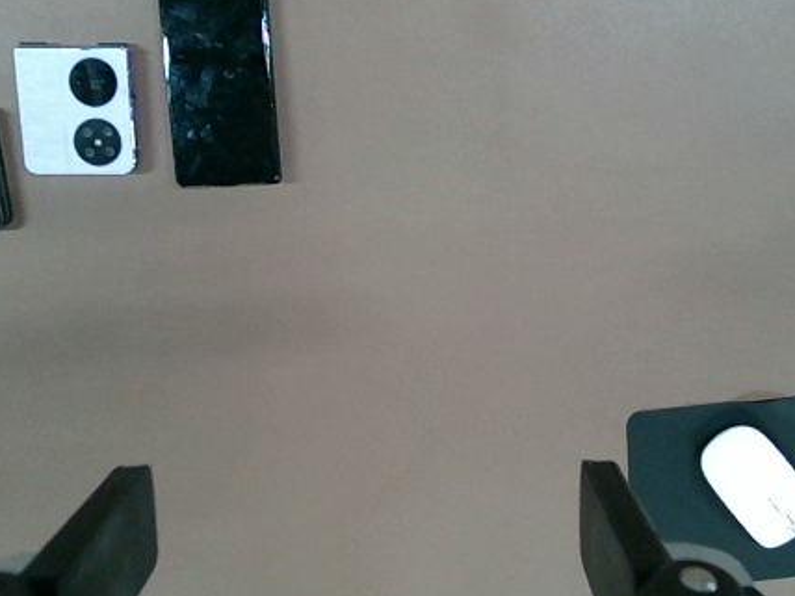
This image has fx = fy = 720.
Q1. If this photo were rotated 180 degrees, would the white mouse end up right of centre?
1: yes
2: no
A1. 2

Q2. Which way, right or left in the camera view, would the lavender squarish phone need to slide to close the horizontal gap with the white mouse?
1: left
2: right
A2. 2

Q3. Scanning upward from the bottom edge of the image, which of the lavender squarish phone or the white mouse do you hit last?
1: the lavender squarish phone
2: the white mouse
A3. 1

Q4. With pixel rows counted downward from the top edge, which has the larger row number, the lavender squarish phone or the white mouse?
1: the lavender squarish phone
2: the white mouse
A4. 2

